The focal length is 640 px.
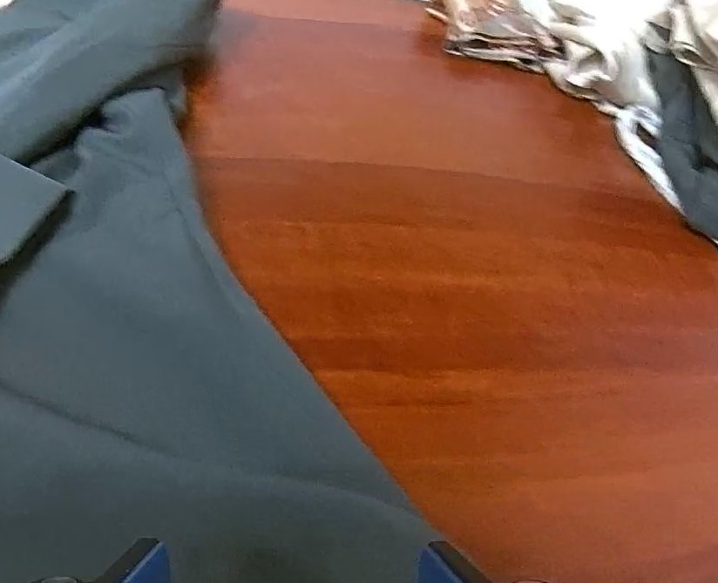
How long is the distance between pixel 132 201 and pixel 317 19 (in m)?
0.354

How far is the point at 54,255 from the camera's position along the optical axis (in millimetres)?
311

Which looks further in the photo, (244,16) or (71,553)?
(244,16)

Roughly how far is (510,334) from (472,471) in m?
0.091

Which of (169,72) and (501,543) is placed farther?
(169,72)

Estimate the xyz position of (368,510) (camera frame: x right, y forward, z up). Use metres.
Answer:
(0.004, 0.241, -0.083)

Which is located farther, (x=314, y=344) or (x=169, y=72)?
(x=169, y=72)

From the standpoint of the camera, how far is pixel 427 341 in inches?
12.96

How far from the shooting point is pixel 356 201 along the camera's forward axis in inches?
15.72

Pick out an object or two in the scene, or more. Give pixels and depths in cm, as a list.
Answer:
- brown patterned cloth (487,12): 61.5 cm
- table (487,262): 38.4 cm

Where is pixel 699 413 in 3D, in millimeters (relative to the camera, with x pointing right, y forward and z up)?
(197, 337, -62)

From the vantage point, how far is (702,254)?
0.456 meters

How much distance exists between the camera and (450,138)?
18.89 inches

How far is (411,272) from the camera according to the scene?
36.4cm

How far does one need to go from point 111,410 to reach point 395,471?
12.4 centimetres

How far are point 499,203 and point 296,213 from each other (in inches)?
5.54

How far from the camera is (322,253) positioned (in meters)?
0.360

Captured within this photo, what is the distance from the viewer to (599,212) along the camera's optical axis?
45.6 centimetres
